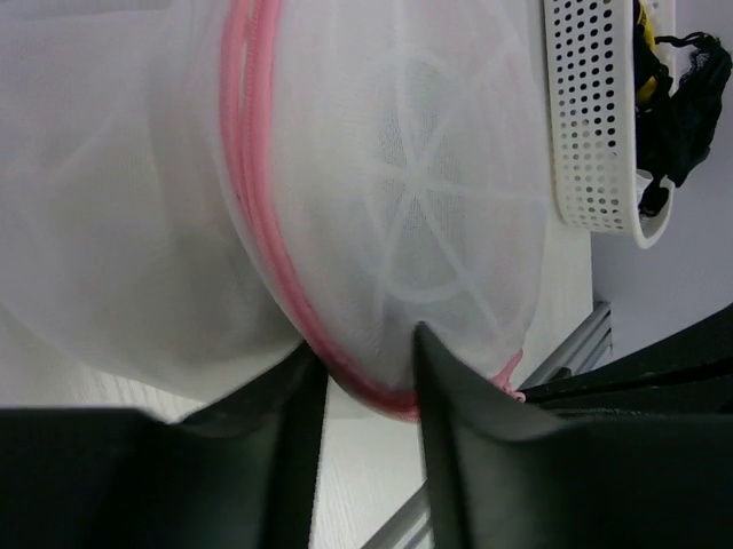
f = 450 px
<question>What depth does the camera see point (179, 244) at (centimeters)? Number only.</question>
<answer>19.2</answer>
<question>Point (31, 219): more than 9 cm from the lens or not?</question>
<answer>Yes</answer>
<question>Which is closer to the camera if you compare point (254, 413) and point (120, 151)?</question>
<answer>point (254, 413)</answer>
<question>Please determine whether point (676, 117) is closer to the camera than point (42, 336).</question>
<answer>No</answer>
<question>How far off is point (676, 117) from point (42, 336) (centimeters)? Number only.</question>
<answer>52.2</answer>
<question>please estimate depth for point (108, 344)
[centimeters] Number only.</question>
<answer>17.4</answer>
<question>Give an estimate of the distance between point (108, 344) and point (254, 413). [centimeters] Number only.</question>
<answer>12.8</answer>
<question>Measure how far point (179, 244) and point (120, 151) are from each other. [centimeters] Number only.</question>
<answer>4.2</answer>
